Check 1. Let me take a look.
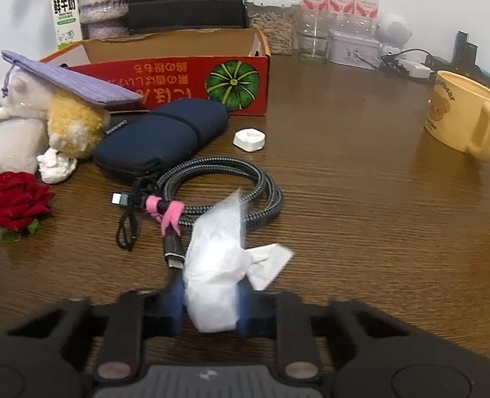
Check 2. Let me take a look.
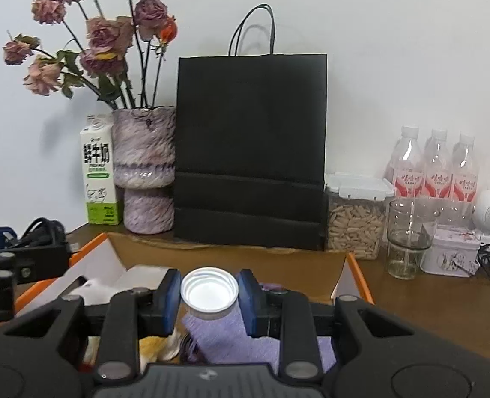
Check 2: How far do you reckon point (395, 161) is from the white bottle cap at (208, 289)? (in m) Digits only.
0.503
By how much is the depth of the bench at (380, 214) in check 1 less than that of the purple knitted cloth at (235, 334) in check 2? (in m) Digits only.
0.051
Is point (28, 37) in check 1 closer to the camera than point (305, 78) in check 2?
no
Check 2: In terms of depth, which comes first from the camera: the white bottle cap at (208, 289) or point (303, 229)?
white bottle cap at (208, 289)
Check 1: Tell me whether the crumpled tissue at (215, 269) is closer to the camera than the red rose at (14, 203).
yes
